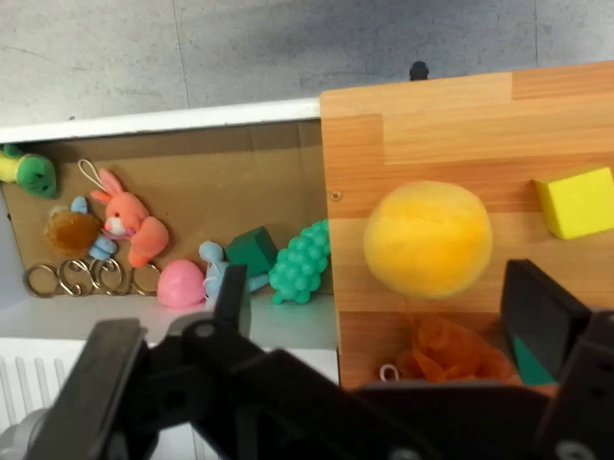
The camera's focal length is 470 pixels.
Operator: I'd like to know the distance between the spot at (x=318, y=165) and the spot at (x=117, y=253). Measure in cm. Leave out the unit.
Robot: 21.7
Operator: What's the distance from my viewpoint to the spot at (x=553, y=226)? Measure in cm. Leave out the unit.
Robot: 24.5
Operator: Compute the depth of the spot at (x=394, y=368) in camera coordinates. Measure in cm. Leave out the unit.
Robot: 29.0
Operator: distance from camera to the spot at (x=488, y=179)? Measure in cm. Leave out the unit.
Robot: 26.7
Operator: Looking at this photo, what's the depth of the spot at (x=74, y=230)? Measure in cm. Leave out the unit.
Robot: 41.4
Operator: Estimate the real-world distance between the spot at (x=394, y=368) and the spot at (x=55, y=74). Measure in cm. Leave out the unit.
Robot: 93.3
Operator: Looking at this photo, what's the depth of the spot at (x=318, y=165)? Measure in cm. Leave out the unit.
Robot: 37.7
